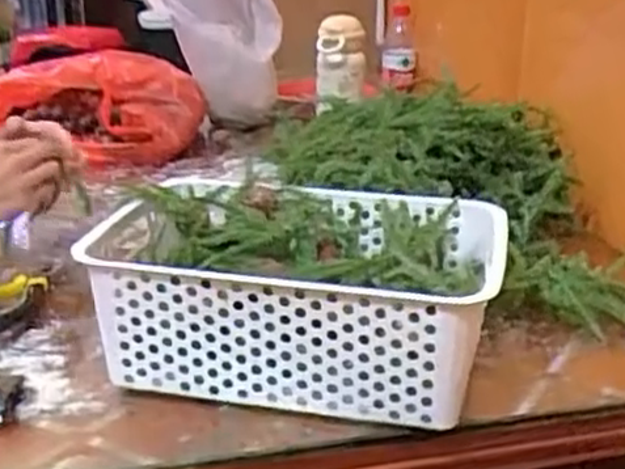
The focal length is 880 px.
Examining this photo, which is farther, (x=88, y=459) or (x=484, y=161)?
(x=484, y=161)

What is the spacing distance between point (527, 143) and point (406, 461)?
0.52 metres

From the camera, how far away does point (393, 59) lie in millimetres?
1857

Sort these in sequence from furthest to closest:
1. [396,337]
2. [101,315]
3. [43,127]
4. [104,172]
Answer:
1. [104,172]
2. [43,127]
3. [101,315]
4. [396,337]

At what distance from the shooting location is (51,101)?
4.705 ft

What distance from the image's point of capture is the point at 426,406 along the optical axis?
2.052 ft

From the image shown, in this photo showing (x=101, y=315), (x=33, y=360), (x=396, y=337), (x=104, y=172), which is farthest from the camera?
(x=104, y=172)

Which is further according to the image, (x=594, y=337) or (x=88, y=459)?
(x=594, y=337)

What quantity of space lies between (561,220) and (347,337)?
52.7 centimetres

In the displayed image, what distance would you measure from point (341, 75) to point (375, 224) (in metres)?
0.76

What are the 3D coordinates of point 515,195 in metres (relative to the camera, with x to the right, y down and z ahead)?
(0.227, -0.043, 0.981)

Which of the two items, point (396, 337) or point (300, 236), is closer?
point (396, 337)

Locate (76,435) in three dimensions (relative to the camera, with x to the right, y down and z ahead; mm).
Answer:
(-172, 146, 641)

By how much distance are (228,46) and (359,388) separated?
0.93m

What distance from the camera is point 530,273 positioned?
85.3 centimetres

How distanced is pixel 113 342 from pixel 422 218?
0.29 meters

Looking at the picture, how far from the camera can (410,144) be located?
3.358 ft

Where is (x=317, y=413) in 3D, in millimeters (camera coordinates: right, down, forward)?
(4, 132, 649)

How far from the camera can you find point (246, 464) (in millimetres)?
620

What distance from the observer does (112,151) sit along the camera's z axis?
133.4 centimetres

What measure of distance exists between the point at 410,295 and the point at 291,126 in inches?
31.79

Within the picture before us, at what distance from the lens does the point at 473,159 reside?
1039mm

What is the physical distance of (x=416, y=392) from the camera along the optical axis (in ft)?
2.03
